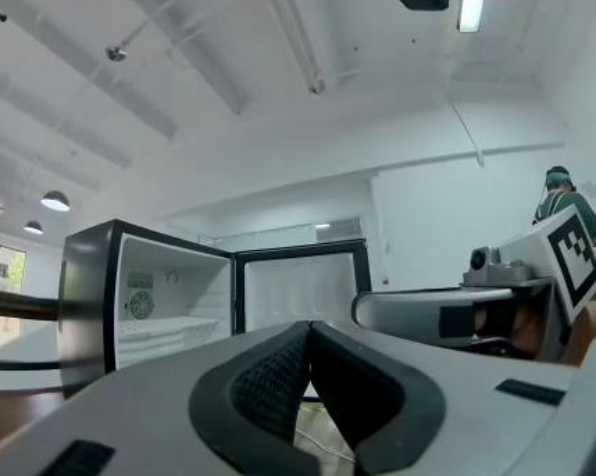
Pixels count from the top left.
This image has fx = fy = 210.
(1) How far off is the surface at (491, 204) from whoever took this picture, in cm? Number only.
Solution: 214.2
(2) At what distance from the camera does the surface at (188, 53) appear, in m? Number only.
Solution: 2.111
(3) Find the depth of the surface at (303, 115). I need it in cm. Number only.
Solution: 319.1
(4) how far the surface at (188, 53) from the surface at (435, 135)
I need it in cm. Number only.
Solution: 370.1
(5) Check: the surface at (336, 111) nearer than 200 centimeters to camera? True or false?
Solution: false
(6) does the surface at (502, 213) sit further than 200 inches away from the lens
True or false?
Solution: false
